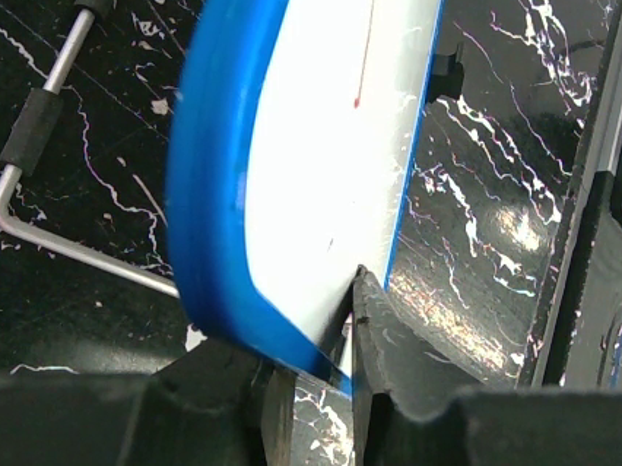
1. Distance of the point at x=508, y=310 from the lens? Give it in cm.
Depth: 33.7 cm.
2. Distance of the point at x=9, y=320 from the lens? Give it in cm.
Depth: 17.9 cm.
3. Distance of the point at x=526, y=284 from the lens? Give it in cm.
Depth: 35.1 cm.
